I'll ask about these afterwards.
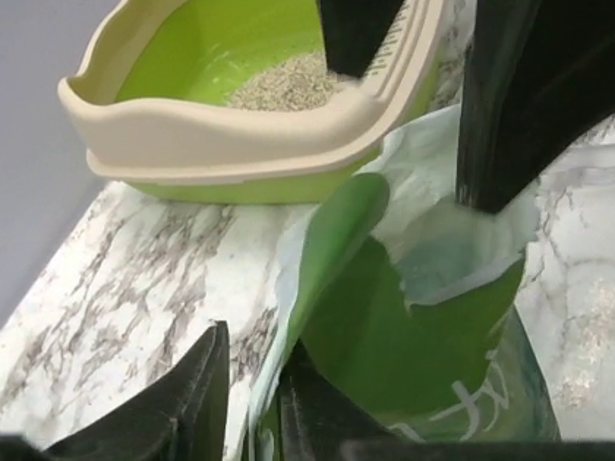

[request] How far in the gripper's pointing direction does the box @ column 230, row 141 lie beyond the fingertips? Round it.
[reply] 0.30 m
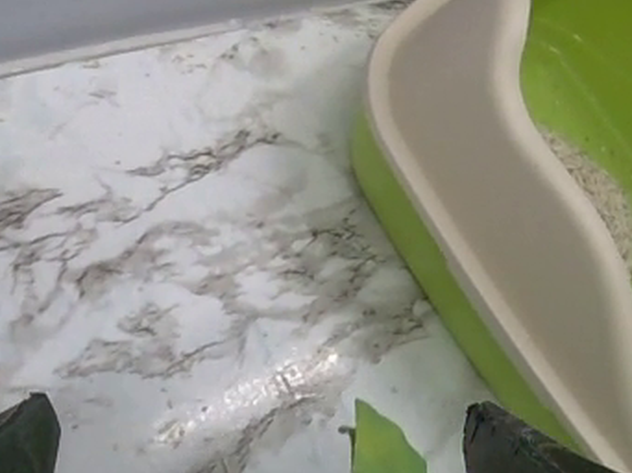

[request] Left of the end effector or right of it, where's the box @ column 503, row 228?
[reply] Right
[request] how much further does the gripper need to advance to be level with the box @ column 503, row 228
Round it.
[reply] 0.20 m
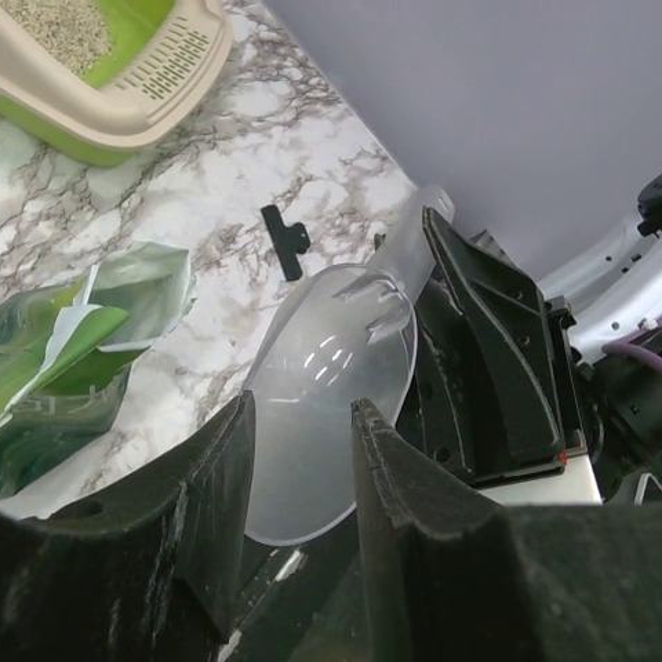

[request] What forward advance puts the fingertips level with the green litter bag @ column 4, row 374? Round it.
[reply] 0.07 m
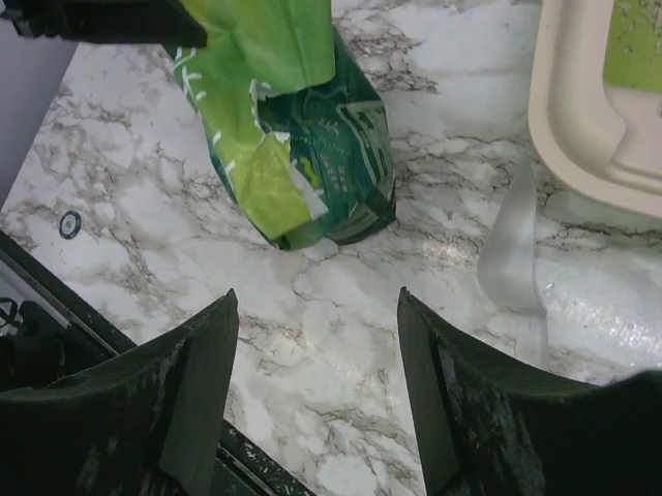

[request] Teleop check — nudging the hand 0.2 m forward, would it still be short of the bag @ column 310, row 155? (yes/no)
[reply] No
